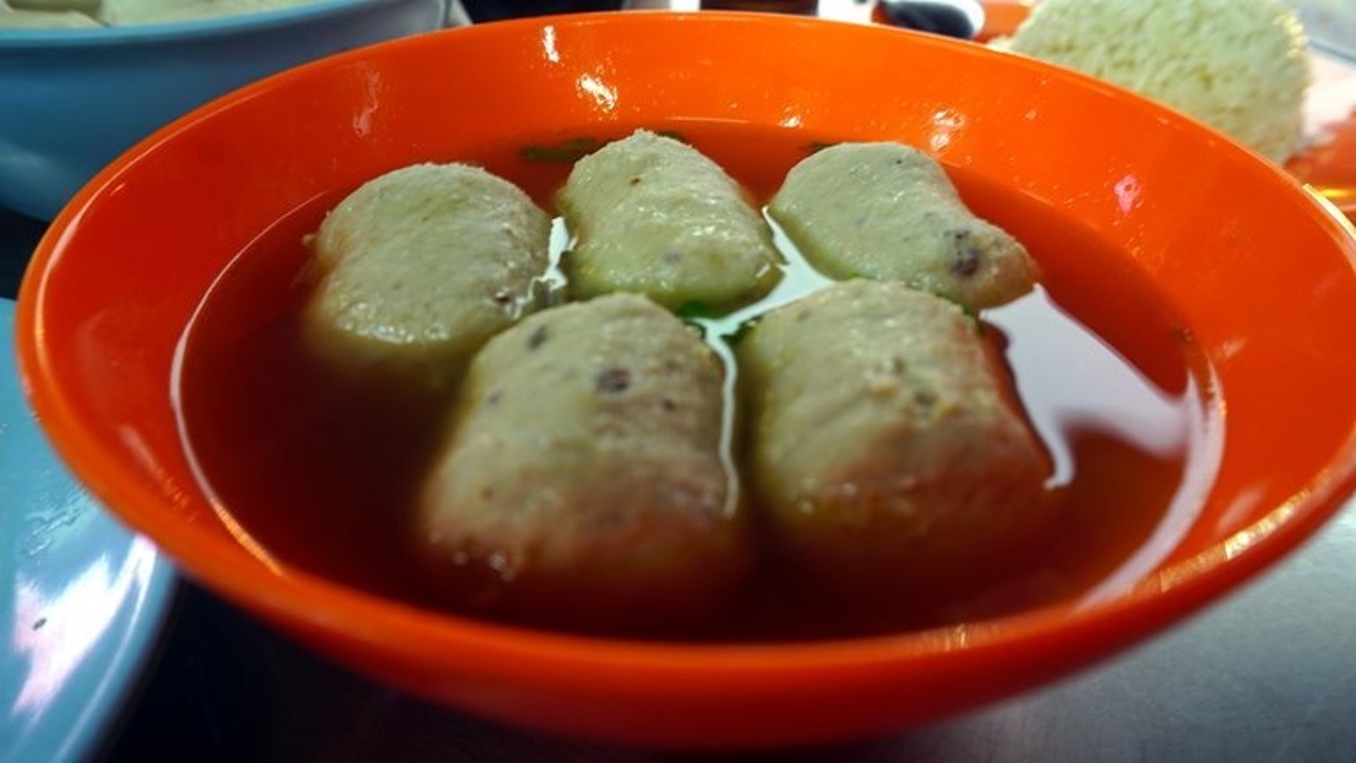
Prompt: Hey, how wide's the stuffed fish paste roll seen at x=590, y=468 (inches)? Leave out the unit.
Response: 1.3

